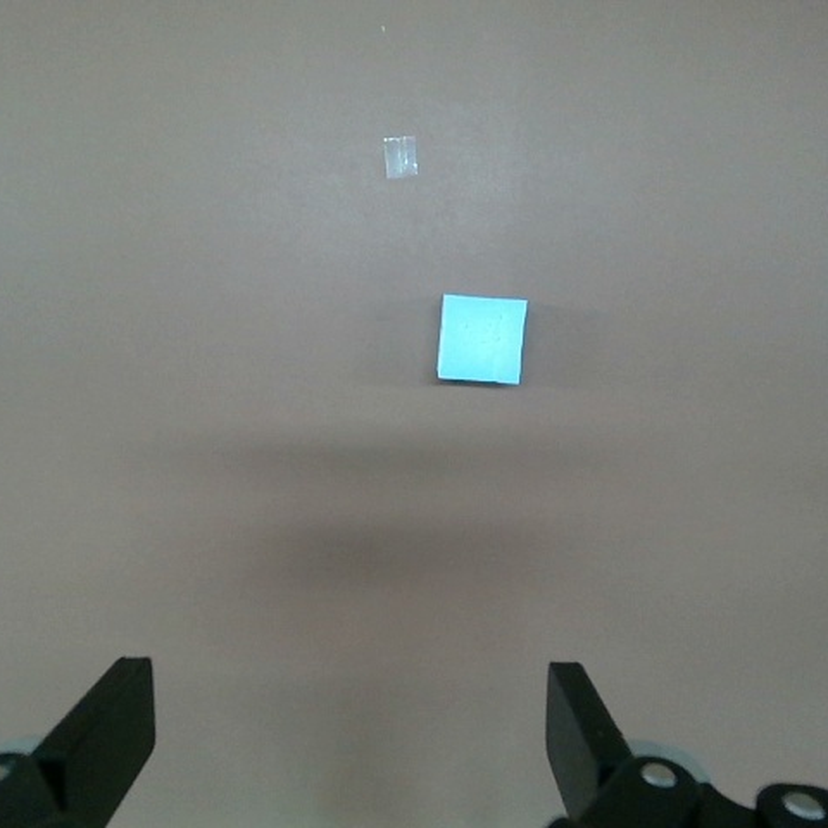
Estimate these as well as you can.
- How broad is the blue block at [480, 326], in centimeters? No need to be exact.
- 6 cm
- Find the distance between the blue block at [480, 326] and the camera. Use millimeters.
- 507 mm
